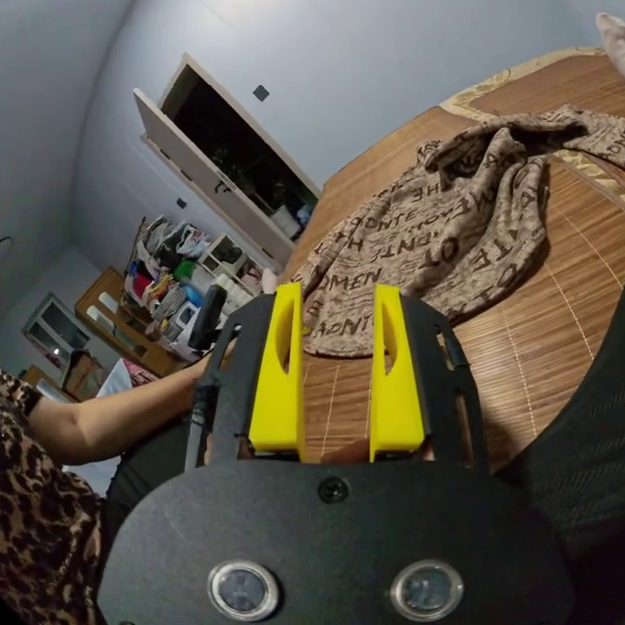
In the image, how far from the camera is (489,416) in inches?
6.93

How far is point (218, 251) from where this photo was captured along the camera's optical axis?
2.862 metres

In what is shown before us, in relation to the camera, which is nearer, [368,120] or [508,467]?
[508,467]

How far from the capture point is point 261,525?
43 millimetres

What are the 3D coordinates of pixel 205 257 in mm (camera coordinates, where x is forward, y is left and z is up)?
(2797, 1233, 610)

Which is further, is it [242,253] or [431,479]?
[242,253]

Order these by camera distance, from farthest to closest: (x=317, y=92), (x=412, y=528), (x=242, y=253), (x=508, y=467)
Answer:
(x=242, y=253)
(x=317, y=92)
(x=508, y=467)
(x=412, y=528)

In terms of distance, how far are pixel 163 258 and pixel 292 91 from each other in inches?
89.01

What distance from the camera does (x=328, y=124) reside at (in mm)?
1700

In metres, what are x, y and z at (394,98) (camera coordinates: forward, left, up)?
(1.382, -0.545, 1.516)

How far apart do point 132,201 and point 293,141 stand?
2.540m

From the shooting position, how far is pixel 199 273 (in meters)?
2.799

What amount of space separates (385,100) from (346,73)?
1.141 ft

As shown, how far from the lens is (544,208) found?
237 millimetres

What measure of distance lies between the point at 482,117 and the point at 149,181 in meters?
3.382

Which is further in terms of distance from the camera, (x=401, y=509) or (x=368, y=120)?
(x=368, y=120)

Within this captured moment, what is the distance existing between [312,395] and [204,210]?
295.5cm

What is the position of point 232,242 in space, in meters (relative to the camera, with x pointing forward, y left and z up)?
(2.954, 0.962, 0.814)

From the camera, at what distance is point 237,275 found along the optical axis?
3007 millimetres

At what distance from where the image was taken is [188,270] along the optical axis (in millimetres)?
2790

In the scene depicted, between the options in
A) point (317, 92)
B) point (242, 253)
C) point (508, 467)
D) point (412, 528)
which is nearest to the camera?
point (412, 528)

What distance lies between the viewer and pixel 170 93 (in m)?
1.726

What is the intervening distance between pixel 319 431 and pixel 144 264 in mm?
3579
